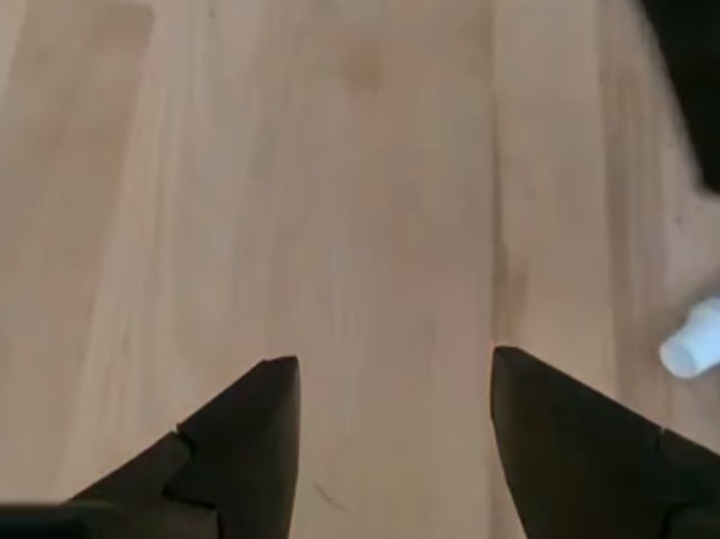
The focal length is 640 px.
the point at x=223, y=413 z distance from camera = 8.0cm
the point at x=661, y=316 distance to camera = 24.9cm
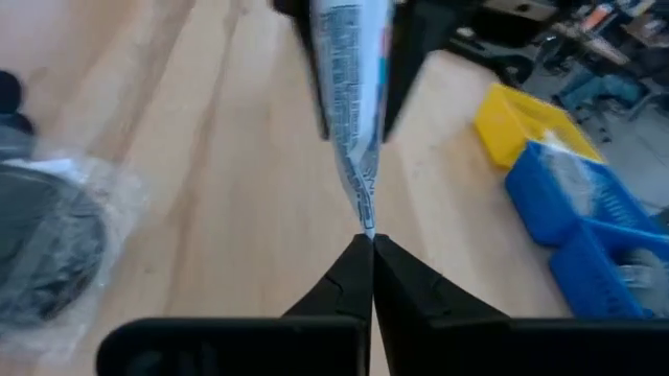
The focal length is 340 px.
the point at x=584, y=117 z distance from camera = 364.0cm
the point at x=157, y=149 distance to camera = 23.6cm
